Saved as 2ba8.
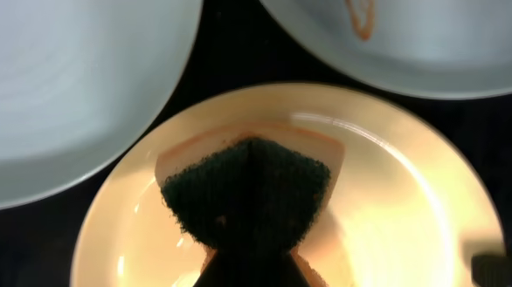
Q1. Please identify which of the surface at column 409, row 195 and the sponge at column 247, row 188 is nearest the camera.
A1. The sponge at column 247, row 188.

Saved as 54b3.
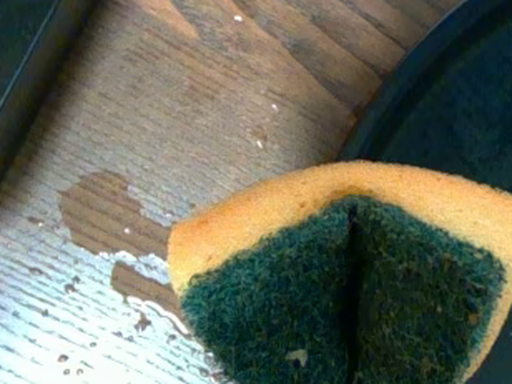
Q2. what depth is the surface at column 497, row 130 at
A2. 8.2 inches.

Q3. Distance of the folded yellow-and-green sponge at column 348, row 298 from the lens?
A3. 3.0 inches.

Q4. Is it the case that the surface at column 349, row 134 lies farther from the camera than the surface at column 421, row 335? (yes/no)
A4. Yes.

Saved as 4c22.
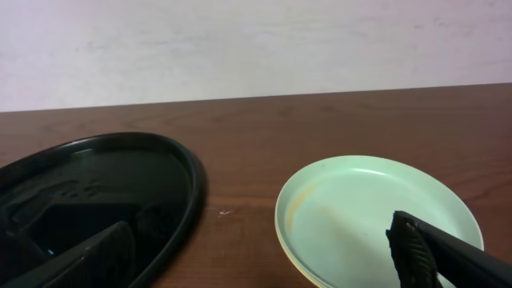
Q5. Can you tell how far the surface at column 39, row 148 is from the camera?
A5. 19.5 inches.

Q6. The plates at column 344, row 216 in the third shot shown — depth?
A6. 11.5 inches.

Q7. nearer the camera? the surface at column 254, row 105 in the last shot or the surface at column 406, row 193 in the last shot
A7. The surface at column 406, row 193 in the last shot.

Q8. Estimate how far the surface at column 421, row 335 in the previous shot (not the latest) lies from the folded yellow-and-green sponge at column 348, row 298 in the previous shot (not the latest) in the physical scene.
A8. 0.5 inches.

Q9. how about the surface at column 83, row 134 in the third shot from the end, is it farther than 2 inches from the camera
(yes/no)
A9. Yes.

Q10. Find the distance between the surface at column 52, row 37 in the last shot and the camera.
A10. 22.1 inches.

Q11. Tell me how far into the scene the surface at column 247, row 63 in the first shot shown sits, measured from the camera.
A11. 4.9 inches.

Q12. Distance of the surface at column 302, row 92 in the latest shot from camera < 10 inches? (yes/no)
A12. No.

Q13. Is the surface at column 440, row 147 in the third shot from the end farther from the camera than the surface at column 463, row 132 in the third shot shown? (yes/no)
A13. No.

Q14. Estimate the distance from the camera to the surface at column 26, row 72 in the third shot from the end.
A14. 4.5 inches.

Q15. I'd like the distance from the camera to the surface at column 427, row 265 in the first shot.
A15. 5.1 inches.

